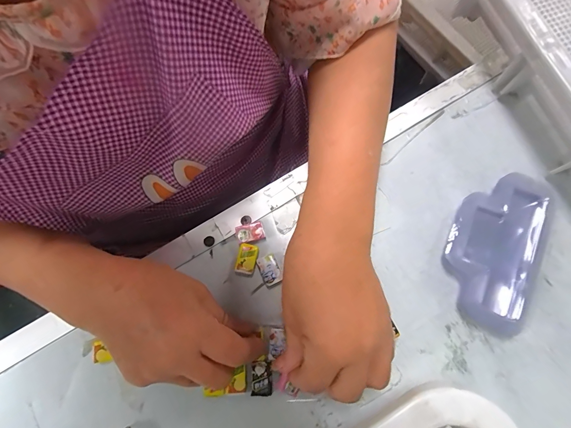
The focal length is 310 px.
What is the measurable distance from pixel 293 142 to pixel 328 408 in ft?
0.853

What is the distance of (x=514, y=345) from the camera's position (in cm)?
26.0

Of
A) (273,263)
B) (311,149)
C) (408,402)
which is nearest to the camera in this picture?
(408,402)

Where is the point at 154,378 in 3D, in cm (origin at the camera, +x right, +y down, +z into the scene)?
(-8.8, 11.0, 20.5)

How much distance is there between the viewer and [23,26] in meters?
0.143

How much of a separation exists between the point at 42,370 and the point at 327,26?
0.365 metres

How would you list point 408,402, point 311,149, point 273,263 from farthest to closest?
point 273,263, point 311,149, point 408,402

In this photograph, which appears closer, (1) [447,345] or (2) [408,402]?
(2) [408,402]

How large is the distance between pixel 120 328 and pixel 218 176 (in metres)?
0.174

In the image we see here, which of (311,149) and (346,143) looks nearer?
(346,143)

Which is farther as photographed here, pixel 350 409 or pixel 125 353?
pixel 350 409

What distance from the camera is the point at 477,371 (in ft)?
0.837

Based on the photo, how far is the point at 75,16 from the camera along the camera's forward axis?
5.78 inches

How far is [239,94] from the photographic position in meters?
0.220

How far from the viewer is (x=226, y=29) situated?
185 mm

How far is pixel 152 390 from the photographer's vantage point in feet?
0.835

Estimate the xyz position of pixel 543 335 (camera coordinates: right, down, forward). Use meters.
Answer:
(0.222, 0.105, 0.263)

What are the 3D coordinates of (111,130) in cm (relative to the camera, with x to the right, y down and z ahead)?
(-10.8, -5.2, 18.9)

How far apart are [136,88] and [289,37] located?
0.139 m

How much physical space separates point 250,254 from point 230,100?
0.132 meters

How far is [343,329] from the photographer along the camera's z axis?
182 millimetres

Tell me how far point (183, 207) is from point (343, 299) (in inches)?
7.98

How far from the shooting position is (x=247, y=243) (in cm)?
27.7
